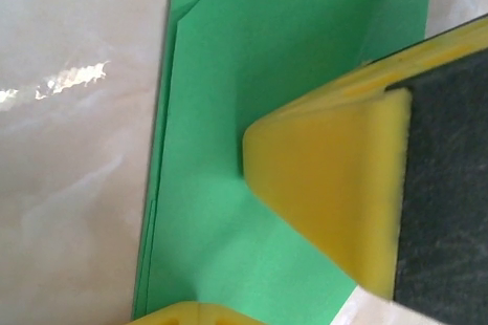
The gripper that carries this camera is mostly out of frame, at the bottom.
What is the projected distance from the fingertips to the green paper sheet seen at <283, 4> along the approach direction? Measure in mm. 30 mm in the pointing direction.
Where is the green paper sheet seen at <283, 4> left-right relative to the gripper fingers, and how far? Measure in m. Something like 0.019 m right.
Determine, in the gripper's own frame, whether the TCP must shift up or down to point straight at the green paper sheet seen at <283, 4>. The gripper should go up.
